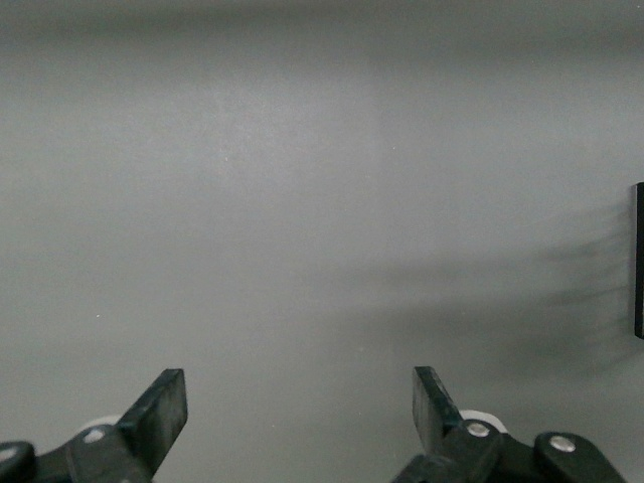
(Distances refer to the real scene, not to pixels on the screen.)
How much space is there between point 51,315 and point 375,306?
18.88 inches

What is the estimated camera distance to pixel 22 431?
0.60 m

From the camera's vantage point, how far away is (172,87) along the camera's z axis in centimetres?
52.1

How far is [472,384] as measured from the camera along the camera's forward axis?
0.58 meters

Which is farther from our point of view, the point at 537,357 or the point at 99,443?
the point at 537,357

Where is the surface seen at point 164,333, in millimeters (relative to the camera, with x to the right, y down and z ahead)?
(-238, 130, 576)

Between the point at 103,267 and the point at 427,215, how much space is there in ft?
1.54

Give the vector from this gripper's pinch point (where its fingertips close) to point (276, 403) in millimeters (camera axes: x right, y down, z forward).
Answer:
(-64, 176, 426)

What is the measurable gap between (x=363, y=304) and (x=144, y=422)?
1.512 feet

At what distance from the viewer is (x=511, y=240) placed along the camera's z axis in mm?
546

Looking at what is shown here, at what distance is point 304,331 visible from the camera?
1.876 feet

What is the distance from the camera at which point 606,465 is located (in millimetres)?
91

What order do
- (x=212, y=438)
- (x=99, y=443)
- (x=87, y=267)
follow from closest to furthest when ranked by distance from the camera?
(x=99, y=443) < (x=87, y=267) < (x=212, y=438)

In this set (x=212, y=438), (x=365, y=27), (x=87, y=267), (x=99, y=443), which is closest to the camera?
(x=99, y=443)

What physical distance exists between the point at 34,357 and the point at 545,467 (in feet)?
2.31

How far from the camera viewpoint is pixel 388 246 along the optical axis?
1.805ft

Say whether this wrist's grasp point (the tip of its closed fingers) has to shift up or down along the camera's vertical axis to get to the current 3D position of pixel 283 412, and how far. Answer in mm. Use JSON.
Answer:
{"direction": "down", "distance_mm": 191}

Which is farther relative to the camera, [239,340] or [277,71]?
[239,340]

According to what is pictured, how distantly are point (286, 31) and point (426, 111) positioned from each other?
212 mm

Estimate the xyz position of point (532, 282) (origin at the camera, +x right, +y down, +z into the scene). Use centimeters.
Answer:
(29.7, 5.2, 55.5)

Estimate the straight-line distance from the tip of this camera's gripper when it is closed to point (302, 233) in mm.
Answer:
394

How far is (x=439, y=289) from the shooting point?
0.56 meters

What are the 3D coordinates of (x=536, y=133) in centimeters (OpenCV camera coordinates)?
(28.6, -15.2, 52.3)

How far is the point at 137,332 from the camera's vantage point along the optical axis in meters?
0.58

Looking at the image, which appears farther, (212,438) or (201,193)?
(212,438)

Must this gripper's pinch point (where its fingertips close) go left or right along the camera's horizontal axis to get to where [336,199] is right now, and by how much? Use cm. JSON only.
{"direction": "right", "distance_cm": 2.6}

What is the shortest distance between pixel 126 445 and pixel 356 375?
504 mm
